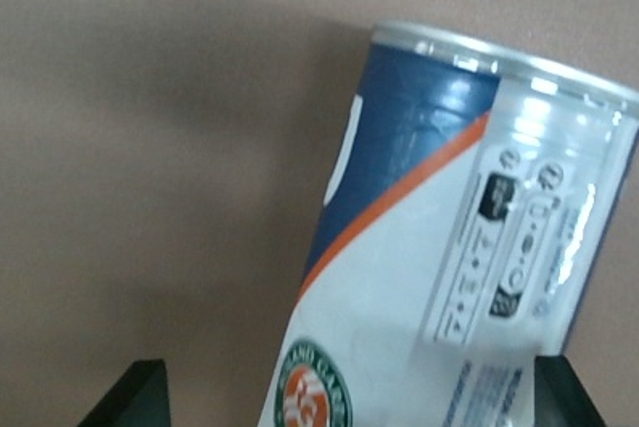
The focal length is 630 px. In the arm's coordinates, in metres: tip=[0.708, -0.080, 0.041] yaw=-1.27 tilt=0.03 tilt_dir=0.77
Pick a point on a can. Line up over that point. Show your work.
Can: at (438, 316)
Where the gripper would land: (352, 368)
Error right in the picture ≈ 0.021 m
Error up in the picture ≈ 0.026 m
Picture right, in the arm's axes = (cos(yaw), sin(yaw)) = (cos(-1.27), sin(-1.27)) = (0.296, -0.955)
Picture up, in the arm's axes = (-sin(yaw), cos(yaw)) = (0.955, 0.296)
Move = error right × picture right + error up × picture up = 0.021 × (0.296, -0.955) + 0.026 × (0.955, 0.296) = (0.031, -0.012) m
Target = tip + move = (0.708, -0.080) + (0.031, -0.012) = (0.739, -0.092) m
Length of the move = √(0.031² + (-0.012)²) = 0.033 m
Lined up already (within 0.02 m)? 0.033 ≥ 0.02, so no
